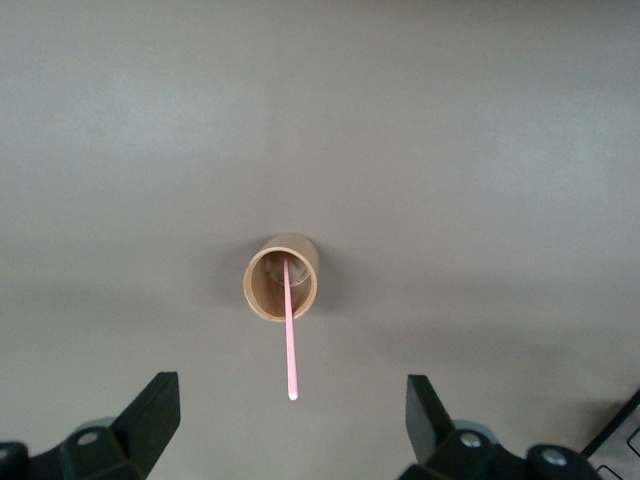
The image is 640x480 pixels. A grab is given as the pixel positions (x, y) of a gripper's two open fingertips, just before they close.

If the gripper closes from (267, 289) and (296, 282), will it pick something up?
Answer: No

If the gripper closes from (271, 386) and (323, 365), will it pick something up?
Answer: Yes

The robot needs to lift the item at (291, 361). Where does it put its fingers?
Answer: [[276, 371], [309, 360]]

